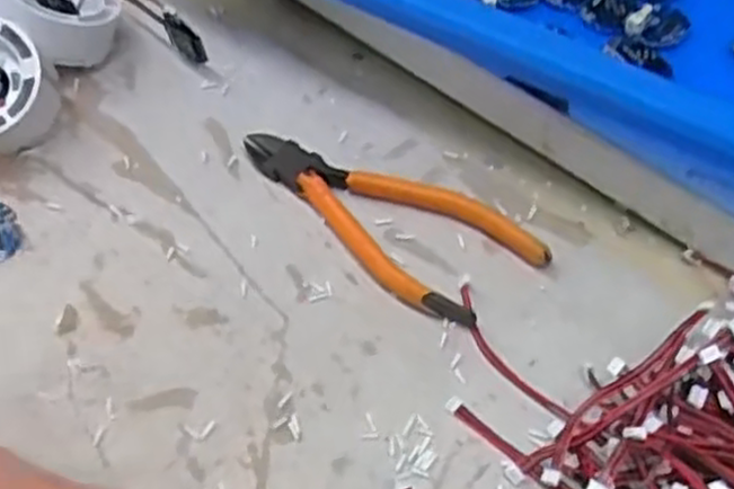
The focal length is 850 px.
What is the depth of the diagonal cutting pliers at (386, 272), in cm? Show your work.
Opposite edges: (263, 133), (535, 267)
Physical span parallel to the image plane ≈ 12.3 cm
Span in the image = sqrt((535 - 263)^2 + (267 - 133)^2) = 303 px
Distance = focal length * physical span / span in the image = 850 * 12.3 / 303 = 34.5 cm
